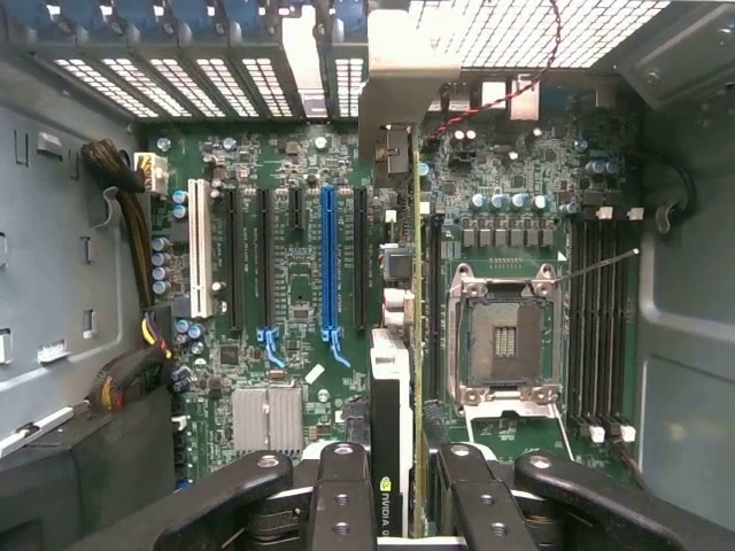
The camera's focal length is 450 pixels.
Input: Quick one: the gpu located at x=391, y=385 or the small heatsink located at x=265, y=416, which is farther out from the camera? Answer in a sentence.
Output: That would be the small heatsink.
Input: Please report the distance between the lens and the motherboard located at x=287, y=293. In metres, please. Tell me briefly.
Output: Approximately 0.294 metres.
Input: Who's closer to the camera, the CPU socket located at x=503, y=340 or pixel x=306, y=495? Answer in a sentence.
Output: Pixel x=306, y=495 is closer to the camera.
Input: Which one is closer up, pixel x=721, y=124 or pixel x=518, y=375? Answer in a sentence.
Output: Pixel x=721, y=124 is the nearer one.
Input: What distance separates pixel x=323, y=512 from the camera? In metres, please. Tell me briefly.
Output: Roughly 0.079 metres.
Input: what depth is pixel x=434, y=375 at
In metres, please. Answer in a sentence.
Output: That's 0.297 metres.
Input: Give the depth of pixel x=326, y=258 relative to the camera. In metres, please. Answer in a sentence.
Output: It's roughly 0.285 metres from the lens.
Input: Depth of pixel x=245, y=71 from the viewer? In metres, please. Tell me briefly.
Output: Maybe 0.206 metres.
